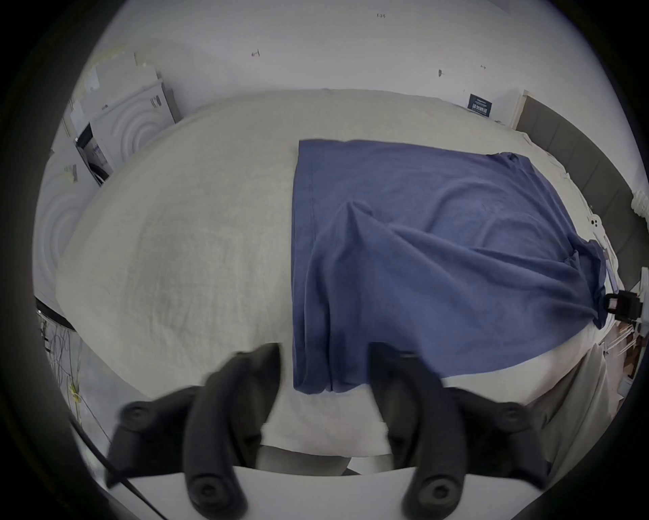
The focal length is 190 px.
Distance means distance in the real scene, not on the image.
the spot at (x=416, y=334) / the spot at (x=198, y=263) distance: 22.5 cm
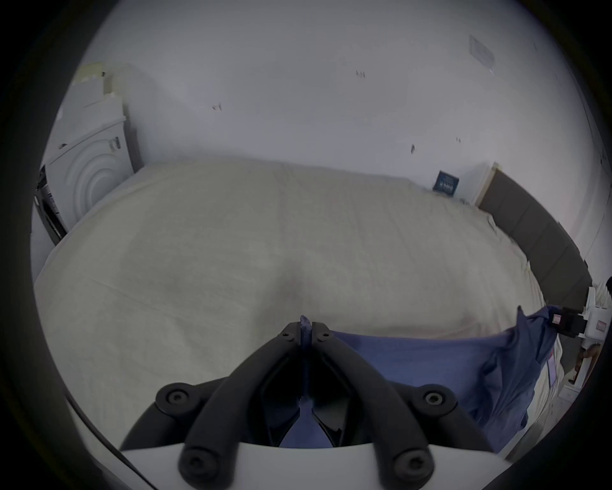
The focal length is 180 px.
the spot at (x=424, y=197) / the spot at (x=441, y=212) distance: 11.3 cm
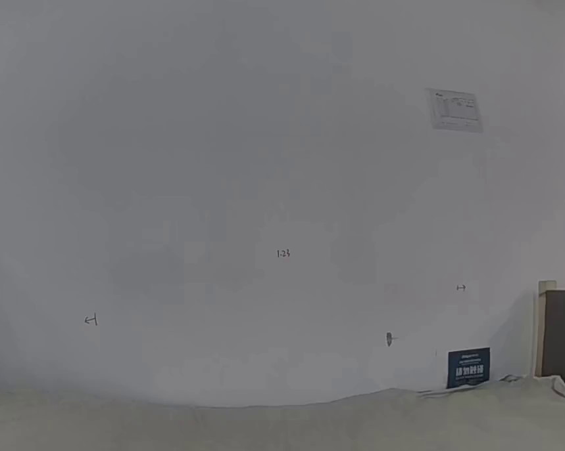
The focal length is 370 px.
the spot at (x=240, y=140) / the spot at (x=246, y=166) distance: 9.2 cm
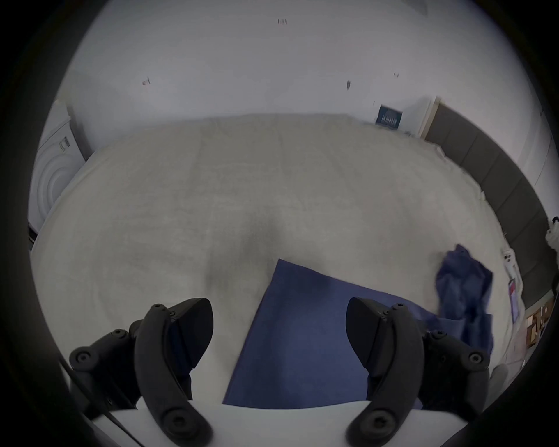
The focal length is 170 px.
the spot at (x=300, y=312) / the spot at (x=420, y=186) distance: 45.1 cm
